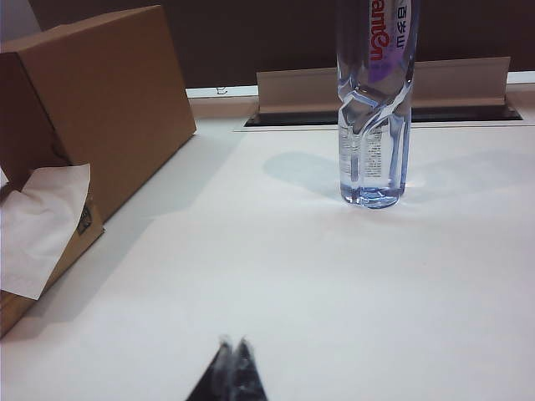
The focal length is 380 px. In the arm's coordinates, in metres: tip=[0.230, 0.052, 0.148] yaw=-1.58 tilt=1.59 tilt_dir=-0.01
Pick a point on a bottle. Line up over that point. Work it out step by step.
Bottle: pixel (378, 29)
Spot straight below the gripper: below the picture
Gap right in the picture ≈ 0.084 m
Gap up in the picture ≈ 0.236 m
Picture right, in the arm's axes = (cos(yaw), sin(yaw)) = (cos(-1.58), sin(-1.58)) = (-0.009, -1.000)
Picture up, in the arm's axes = (-sin(yaw), cos(yaw)) = (1.000, -0.009)
Move = gap right × picture right + gap up × picture up = 0.084 × (-0.009, -1.000) + 0.236 × (1.000, -0.009) = (0.235, -0.086) m
Target = tip + move = (0.230, 0.052) + (0.235, -0.086) = (0.465, -0.034) m
Distance to move = √(0.235² + (-0.086)²) = 0.250 m
Lined up before moving (within 0.02 m)? 0.250 ≥ 0.02, so no
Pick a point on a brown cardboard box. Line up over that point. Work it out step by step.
Brown cardboard box: pixel (94, 91)
Spot straight below the gripper: below the picture
Gap right in the picture ≈ -0.170 m
Gap up in the picture ≈ 0.300 m
Picture right, in the arm's axes = (cos(yaw), sin(yaw)) = (cos(-1.58), sin(-1.58)) = (-0.009, -1.000)
Picture up, in the arm's axes = (-sin(yaw), cos(yaw)) = (1.000, -0.009)
Move = gap right × picture right + gap up × picture up = -0.170 × (-0.009, -1.000) + 0.300 × (1.000, -0.009) = (0.302, 0.167) m
Target = tip + move = (0.230, 0.052) + (0.302, 0.167) = (0.532, 0.219) m
Distance to move = √(0.302² + 0.167²) = 0.345 m
Lined up before moving (within 0.02 m)? 0.345 ≥ 0.02, so no
